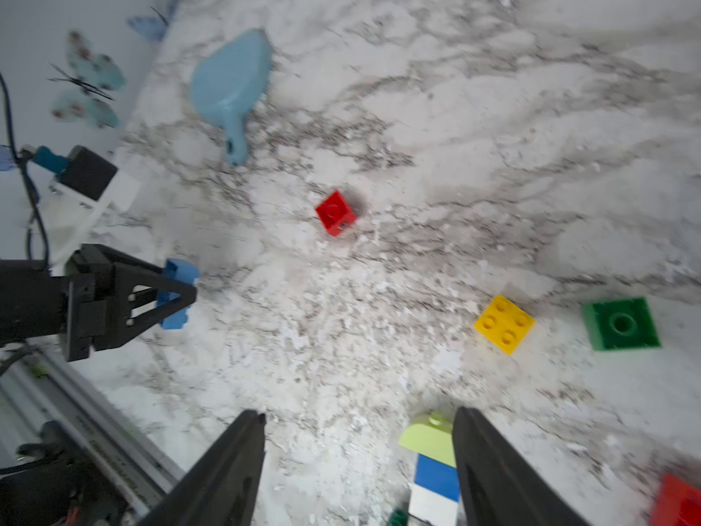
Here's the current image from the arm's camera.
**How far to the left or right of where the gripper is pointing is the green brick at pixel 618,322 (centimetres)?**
18.3 centimeters to the right

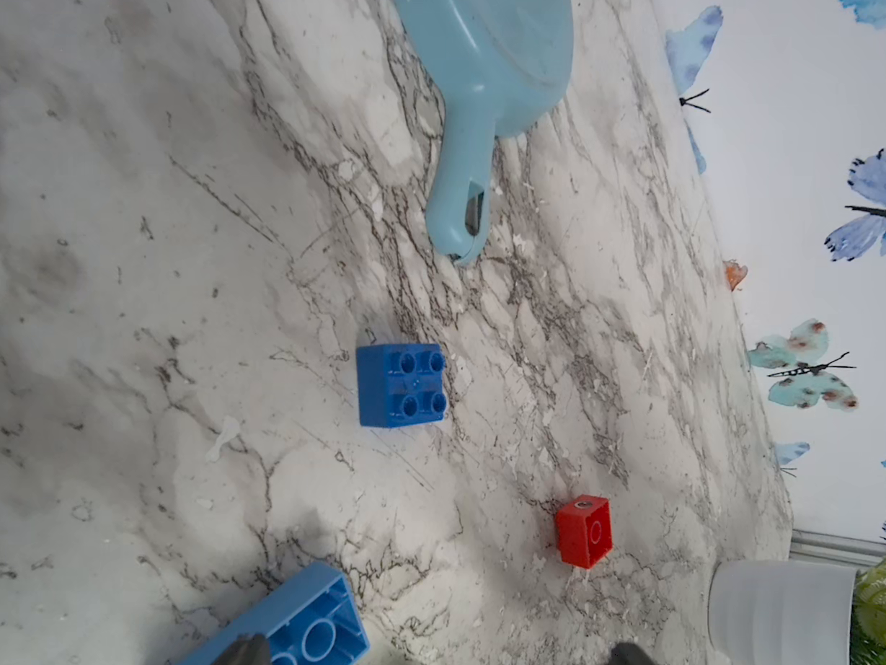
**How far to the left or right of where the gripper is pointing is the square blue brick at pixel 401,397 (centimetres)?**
1.1 centimeters to the left

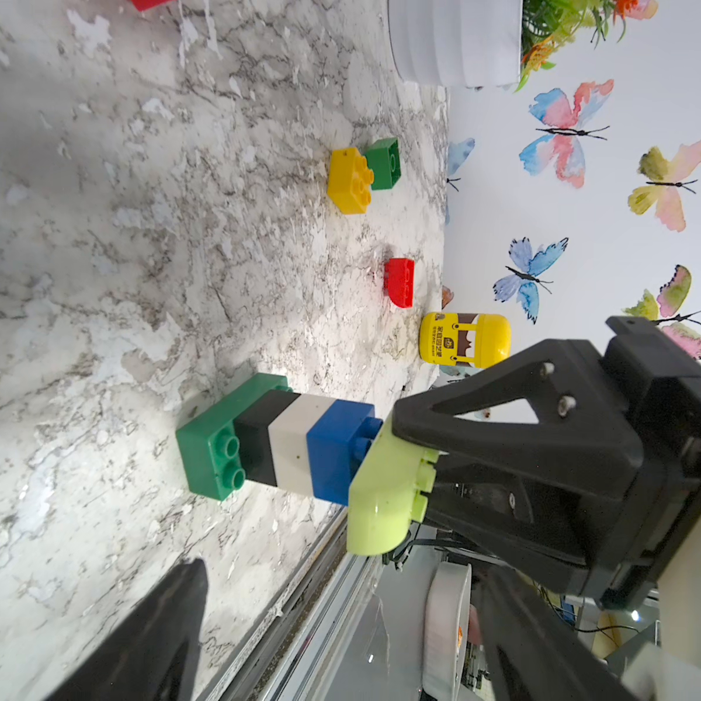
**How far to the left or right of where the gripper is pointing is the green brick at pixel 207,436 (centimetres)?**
5.6 centimeters to the left

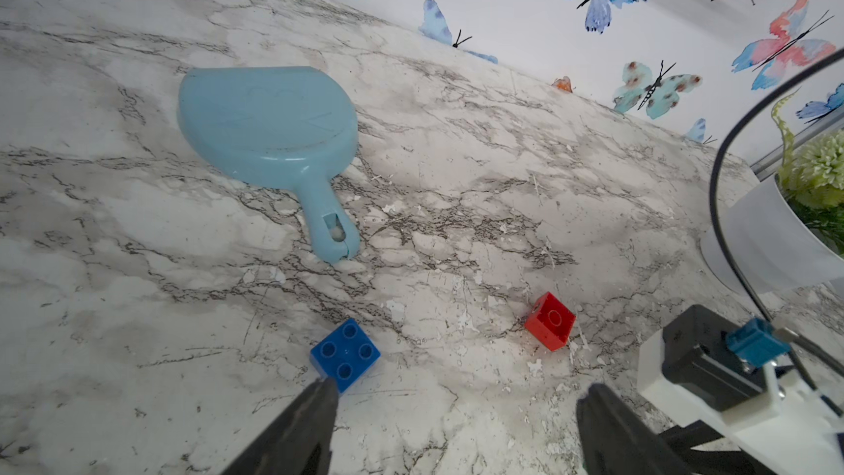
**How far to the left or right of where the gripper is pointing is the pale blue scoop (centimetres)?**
15.3 centimeters to the left

